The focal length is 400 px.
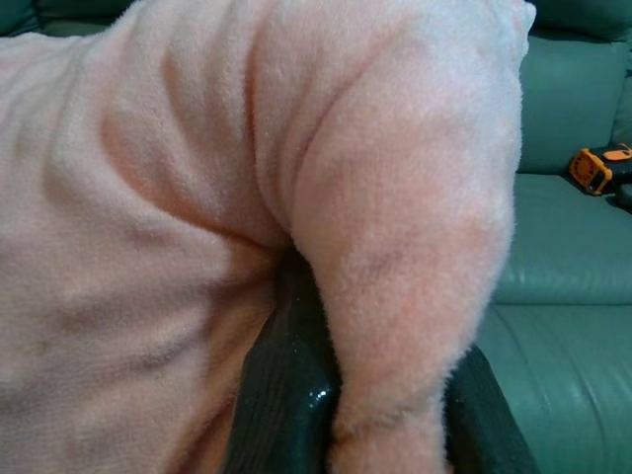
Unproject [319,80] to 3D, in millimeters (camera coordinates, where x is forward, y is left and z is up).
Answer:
(67, 0, 26)

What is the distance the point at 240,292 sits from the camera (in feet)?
0.287

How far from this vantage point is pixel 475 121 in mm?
62

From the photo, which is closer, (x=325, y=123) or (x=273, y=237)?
(x=325, y=123)

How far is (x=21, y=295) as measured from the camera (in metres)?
0.077

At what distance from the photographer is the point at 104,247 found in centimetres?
7.9

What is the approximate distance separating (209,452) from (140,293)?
0.035m

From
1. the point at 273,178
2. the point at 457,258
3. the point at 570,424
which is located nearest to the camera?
the point at 457,258

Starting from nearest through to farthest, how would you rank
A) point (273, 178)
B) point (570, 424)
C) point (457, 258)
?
1. point (457, 258)
2. point (273, 178)
3. point (570, 424)

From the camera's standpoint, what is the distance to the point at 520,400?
1.462ft

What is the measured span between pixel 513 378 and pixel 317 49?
1.626 feet

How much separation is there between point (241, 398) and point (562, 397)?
1.689 ft

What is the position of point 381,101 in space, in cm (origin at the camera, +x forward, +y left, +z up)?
(6.1, -1.0, 2.0)

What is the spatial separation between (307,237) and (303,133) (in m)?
0.018

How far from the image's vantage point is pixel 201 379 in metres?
0.083

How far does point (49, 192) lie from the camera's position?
0.082 meters

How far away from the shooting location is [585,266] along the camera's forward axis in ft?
2.072

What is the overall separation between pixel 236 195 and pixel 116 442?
5.4 cm

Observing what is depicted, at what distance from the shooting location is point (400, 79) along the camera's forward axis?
6.2 centimetres

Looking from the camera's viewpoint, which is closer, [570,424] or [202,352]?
[202,352]

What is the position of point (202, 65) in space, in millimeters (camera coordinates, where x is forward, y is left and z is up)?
(79, 23, 33)

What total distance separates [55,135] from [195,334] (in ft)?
0.172
